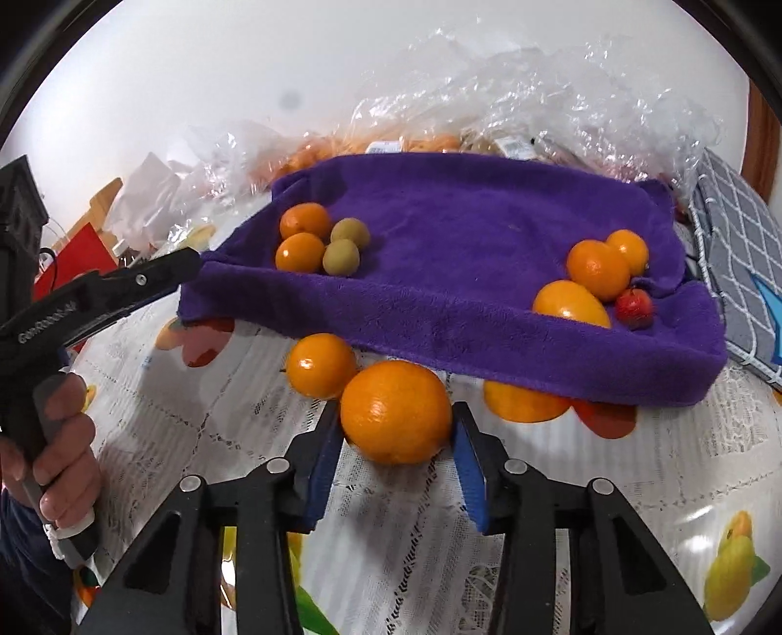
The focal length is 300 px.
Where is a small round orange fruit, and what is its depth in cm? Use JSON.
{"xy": [395, 409], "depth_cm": 10.0}
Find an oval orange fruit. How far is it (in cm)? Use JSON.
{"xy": [598, 267], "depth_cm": 13.7}
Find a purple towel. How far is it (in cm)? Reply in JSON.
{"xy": [470, 232], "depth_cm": 21.2}
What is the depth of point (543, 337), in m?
0.112
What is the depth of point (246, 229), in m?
0.213
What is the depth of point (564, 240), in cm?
19.2
